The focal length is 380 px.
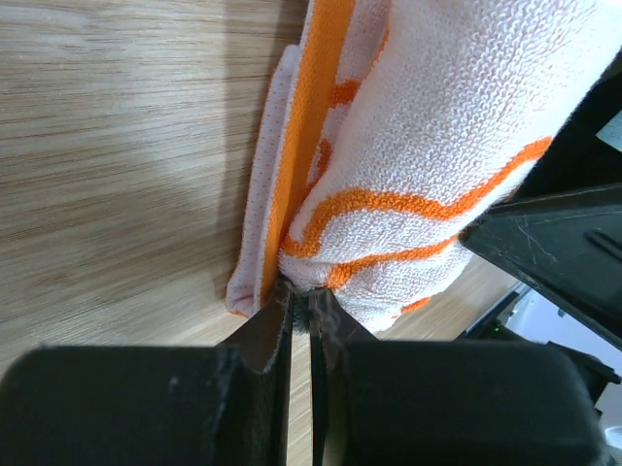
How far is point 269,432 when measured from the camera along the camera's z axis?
0.061 m

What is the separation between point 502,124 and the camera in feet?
0.311

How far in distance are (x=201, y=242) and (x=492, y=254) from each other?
0.314 ft

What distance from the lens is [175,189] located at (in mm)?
111

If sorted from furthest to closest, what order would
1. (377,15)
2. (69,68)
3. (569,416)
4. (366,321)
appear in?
(366,321)
(377,15)
(69,68)
(569,416)

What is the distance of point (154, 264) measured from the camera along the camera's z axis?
0.385 feet

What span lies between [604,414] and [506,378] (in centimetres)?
49.6

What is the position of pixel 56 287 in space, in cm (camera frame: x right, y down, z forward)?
(-6.7, 1.4, 10.0)

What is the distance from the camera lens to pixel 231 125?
0.114m

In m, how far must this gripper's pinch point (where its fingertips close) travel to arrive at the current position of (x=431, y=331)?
0.257

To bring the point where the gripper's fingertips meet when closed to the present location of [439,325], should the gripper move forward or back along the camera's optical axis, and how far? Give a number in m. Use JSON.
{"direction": "forward", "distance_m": 0.226}

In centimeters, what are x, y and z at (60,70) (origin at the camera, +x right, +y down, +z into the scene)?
(-5.3, -3.5, 8.0)

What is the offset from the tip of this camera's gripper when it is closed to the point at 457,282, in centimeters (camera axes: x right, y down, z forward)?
(13.7, 2.5, 20.0)

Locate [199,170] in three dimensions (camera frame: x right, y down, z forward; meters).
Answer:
(-0.033, -0.019, 0.114)

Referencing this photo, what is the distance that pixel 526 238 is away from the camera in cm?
12.0

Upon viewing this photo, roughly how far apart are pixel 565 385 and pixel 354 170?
0.082 metres

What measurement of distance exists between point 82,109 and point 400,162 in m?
0.078

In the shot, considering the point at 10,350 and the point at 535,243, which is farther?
the point at 535,243

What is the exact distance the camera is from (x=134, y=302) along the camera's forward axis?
11.9 cm

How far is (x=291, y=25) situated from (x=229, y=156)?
4.3cm

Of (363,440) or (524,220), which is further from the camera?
(524,220)

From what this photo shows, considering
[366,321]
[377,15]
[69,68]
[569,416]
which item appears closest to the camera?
[569,416]

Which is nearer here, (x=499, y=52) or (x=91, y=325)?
(x=499, y=52)

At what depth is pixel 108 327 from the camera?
0.116 metres

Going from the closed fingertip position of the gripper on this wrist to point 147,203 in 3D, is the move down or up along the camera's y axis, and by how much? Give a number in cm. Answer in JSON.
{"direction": "up", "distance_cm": 2.7}

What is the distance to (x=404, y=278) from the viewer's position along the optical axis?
4.97 inches
